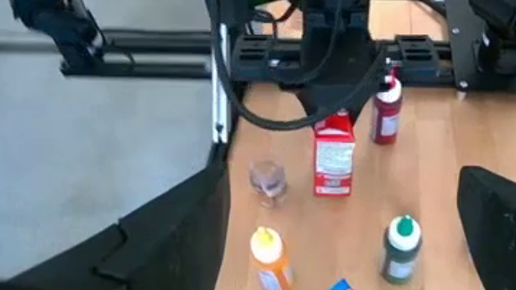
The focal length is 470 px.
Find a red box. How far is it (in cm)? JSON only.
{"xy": [335, 160], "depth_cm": 47.0}
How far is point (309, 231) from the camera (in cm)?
53.0
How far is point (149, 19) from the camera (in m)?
2.13
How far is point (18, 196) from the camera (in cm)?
158.1
